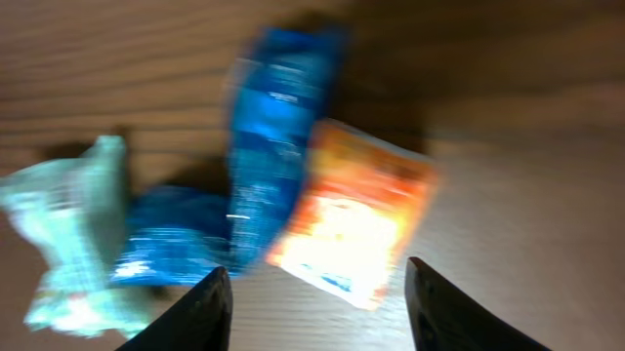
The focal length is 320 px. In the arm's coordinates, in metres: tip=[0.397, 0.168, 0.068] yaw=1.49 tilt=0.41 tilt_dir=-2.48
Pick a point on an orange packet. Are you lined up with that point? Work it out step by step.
Orange packet: at (356, 215)
Where the gripper would land: (338, 242)
Gap right in the image: about 0.008 m
Gap up in the image: about 0.014 m
Image right, in the arm's axes = (cos(yaw), sin(yaw)) = (cos(1.49), sin(1.49)) = (0.081, 0.997)
Image up, in the arm's axes = (-sin(yaw), cos(yaw)) = (-0.997, 0.081)
Move = gap right * image right + gap up * image up = 0.008 * (0.081, 0.997) + 0.014 * (-0.997, 0.081) = (-0.013, 0.009) m
Goal = tip + move = (0.397, 0.168) + (-0.013, 0.009) = (0.384, 0.177) m
Length of the move = sqrt((-0.013)^2 + 0.009^2) = 0.016 m
Lined up (within 0.02 m)? 0.016 < 0.02, so yes
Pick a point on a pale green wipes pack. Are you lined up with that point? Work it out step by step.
Pale green wipes pack: at (63, 198)
Where the gripper would land: (338, 242)
Gap right in the image: about -0.149 m
Gap up in the image: about 0.012 m
Image right, in the arm's axes = (cos(yaw), sin(yaw)) = (cos(1.49), sin(1.49)) = (0.081, 0.997)
Image up, in the arm's axes = (-sin(yaw), cos(yaw)) = (-0.997, 0.081)
Move = gap right * image right + gap up * image up = -0.149 * (0.081, 0.997) + 0.012 * (-0.997, 0.081) = (-0.024, -0.148) m
Goal = tip + move = (0.397, 0.168) + (-0.024, -0.148) = (0.373, 0.020) m
Length of the move = sqrt((-0.024)^2 + (-0.148)^2) = 0.150 m
Lined up (within 0.02 m)? 0.150 >= 0.02, so no
